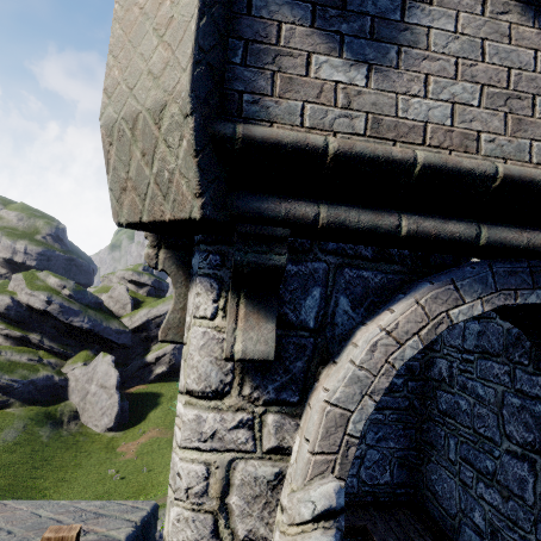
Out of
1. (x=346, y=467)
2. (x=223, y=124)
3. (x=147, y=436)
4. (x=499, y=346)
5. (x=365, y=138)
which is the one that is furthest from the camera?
(x=147, y=436)

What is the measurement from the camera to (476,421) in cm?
537

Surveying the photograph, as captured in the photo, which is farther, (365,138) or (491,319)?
(491,319)

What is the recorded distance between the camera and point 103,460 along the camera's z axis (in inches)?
1594

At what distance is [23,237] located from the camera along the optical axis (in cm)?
7175

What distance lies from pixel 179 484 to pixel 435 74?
308 centimetres

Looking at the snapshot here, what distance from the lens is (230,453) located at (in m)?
2.54

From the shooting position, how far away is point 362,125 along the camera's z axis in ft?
7.31

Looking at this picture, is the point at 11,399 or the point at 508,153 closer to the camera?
the point at 508,153

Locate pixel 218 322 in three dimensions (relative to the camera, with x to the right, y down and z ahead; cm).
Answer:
(-34, 35, 257)

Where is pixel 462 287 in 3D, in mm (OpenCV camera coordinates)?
(1297, 116, 2490)

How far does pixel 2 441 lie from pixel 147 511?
46.6m

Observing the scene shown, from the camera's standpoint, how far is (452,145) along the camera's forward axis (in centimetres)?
228

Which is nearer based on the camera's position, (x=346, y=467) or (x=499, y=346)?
(x=346, y=467)

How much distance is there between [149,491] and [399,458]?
3457 cm

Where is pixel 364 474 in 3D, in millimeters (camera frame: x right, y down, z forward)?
(1659, 3587, 6644)

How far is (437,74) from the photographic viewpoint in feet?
7.53

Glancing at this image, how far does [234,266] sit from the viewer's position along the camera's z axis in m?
2.26

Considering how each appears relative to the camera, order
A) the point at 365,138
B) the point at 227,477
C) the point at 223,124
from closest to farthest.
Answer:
the point at 223,124 < the point at 365,138 < the point at 227,477

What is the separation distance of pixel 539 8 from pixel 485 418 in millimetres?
4872

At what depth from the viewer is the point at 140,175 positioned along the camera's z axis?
2.34m

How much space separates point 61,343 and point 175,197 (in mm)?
58499

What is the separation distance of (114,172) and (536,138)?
272 cm
